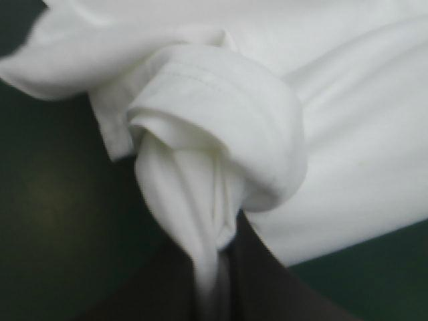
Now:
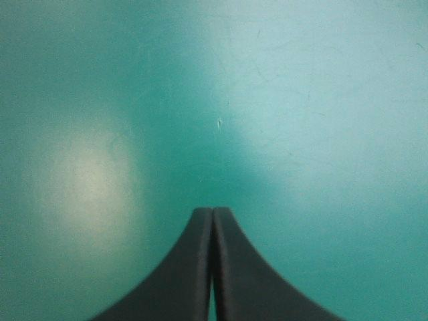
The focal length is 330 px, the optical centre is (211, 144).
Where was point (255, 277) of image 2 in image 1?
on the gripper
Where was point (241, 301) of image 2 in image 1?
on the gripper
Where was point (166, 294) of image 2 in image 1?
on the gripper
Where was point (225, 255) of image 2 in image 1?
on the gripper
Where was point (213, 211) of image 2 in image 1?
on the gripper
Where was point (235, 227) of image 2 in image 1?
on the gripper
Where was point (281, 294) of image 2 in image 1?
on the gripper
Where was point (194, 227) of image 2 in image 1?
on the gripper
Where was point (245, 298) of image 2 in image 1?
on the gripper
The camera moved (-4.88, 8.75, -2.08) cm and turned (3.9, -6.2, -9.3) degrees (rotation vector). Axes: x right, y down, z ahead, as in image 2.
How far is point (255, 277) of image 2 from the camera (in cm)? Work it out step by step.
Same point in image 1: it moves with the camera, so can't triangulate
Estimated depth ≈ 7.4 cm
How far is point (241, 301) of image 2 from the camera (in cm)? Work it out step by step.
Same point in image 1: it moves with the camera, so can't triangulate
Estimated depth ≈ 6.4 cm
